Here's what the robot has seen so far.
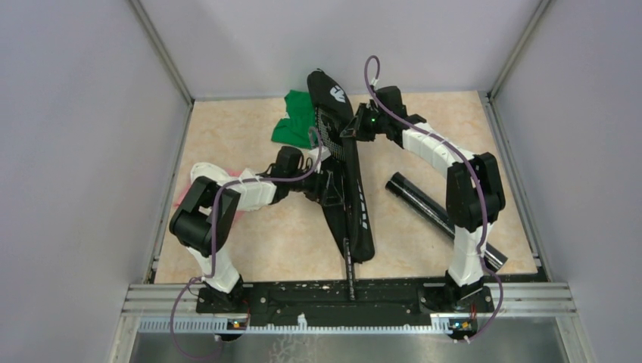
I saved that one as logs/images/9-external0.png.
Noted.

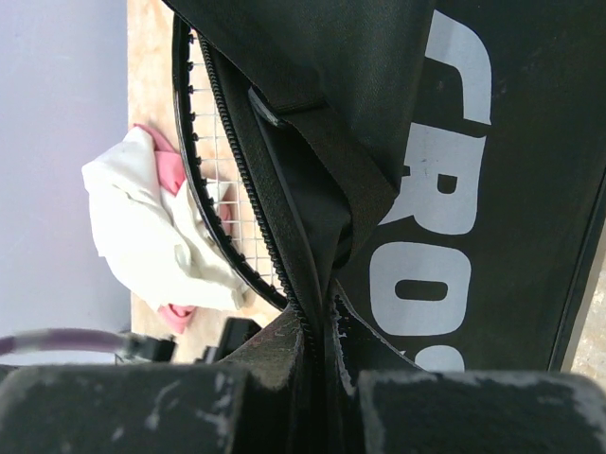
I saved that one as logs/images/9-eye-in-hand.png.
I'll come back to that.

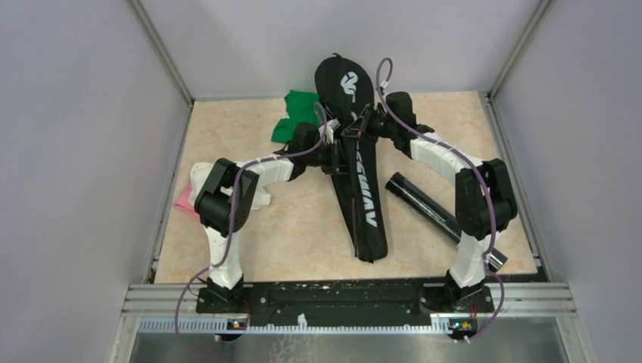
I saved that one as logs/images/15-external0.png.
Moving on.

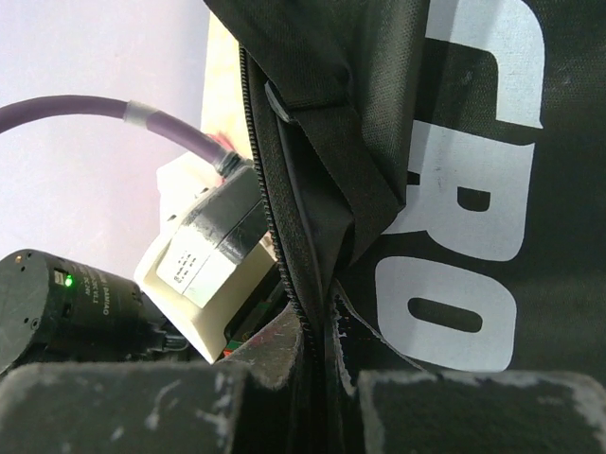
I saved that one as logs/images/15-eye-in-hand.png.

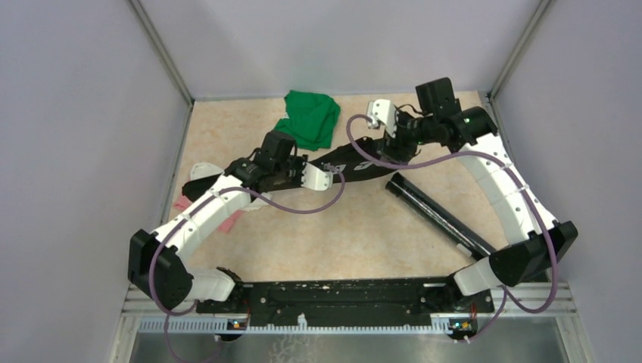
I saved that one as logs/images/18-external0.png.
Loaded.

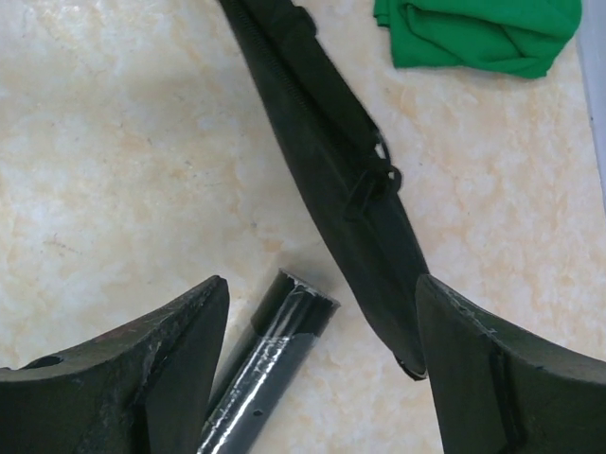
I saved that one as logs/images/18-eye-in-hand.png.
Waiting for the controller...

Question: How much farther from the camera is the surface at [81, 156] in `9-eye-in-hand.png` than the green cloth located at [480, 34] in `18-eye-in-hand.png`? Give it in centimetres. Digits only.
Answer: 22.9

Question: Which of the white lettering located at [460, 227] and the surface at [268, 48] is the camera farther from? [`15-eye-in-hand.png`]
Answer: white lettering located at [460, 227]

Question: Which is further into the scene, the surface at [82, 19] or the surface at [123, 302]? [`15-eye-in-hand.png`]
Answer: surface at [82, 19]

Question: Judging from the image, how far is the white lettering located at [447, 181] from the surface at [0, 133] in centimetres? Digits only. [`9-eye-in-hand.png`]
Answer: 61.0

